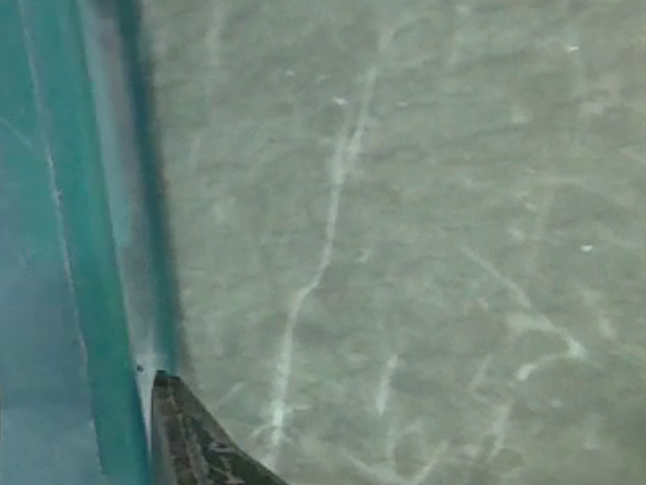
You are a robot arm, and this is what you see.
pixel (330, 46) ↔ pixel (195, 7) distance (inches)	2.4
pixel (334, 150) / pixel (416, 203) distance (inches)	1.4
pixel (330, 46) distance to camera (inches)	11.7
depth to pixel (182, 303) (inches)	15.3
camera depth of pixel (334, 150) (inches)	12.2
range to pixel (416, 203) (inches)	11.7
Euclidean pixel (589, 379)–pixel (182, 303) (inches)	7.0
